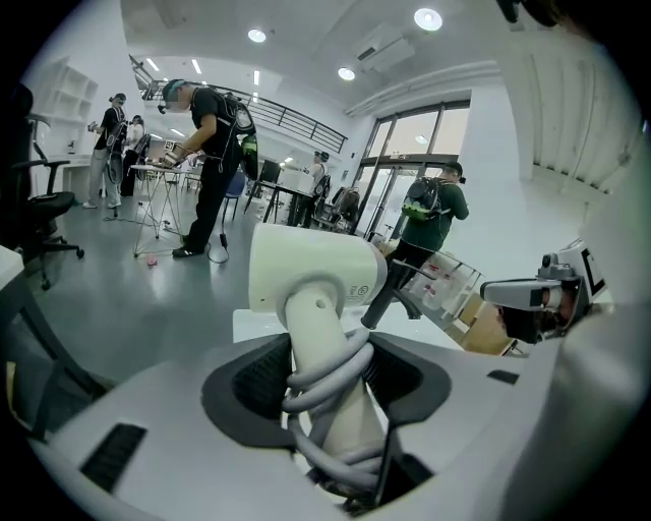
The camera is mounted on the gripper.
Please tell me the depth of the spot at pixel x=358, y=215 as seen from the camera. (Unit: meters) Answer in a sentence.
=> Along the camera's viewing axis, the spot at pixel x=358, y=215 is 4.450 m out.
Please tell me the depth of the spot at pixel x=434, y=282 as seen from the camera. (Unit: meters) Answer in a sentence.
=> Along the camera's viewing axis, the spot at pixel x=434, y=282 is 1.810 m out.
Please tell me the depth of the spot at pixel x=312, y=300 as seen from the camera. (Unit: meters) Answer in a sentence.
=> Along the camera's viewing axis, the spot at pixel x=312, y=300 is 0.098 m out.
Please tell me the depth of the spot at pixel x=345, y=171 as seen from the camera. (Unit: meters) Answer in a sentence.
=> Along the camera's viewing axis, the spot at pixel x=345, y=171 is 4.920 m out.
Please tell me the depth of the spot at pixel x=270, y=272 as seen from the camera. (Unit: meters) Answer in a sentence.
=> Along the camera's viewing axis, the spot at pixel x=270, y=272 is 0.095 m out.
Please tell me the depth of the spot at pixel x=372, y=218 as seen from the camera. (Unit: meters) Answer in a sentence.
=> Along the camera's viewing axis, the spot at pixel x=372, y=218 is 4.017 m out.
